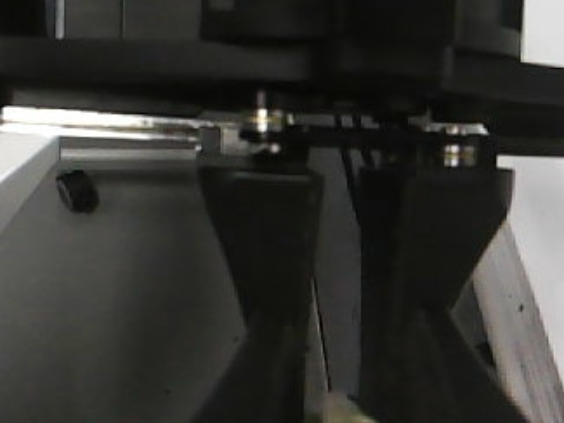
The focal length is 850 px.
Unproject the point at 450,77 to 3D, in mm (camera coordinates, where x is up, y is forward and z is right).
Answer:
(24, 149, 30)

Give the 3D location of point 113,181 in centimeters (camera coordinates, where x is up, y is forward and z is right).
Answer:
(4.8, 133.7, -26.0)

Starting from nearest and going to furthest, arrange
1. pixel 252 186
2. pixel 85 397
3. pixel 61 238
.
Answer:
pixel 252 186 < pixel 85 397 < pixel 61 238

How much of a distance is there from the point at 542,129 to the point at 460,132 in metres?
0.028

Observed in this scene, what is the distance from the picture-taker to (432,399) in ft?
0.287

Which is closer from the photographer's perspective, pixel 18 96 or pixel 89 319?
pixel 18 96

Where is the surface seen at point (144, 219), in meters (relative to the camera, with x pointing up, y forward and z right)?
(-0.011, 1.307, -0.206)

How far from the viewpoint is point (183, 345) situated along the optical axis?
120.3 centimetres

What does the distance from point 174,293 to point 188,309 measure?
32 mm

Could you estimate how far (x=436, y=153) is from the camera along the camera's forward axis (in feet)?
0.525

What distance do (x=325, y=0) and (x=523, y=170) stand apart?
212mm

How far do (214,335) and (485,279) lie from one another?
0.918m

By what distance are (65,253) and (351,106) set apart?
115.2cm

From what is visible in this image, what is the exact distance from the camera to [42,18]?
447 mm

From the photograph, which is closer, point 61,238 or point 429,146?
point 429,146

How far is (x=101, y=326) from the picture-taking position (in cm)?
120.8

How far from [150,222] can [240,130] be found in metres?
1.165

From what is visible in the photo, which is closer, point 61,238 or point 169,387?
point 169,387

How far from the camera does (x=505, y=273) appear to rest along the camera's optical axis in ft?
1.055

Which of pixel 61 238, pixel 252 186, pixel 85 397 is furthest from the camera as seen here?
pixel 61 238

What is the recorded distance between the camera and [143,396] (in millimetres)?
1156

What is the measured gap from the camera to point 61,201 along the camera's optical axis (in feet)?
4.271

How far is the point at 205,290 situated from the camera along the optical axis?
49.38 inches
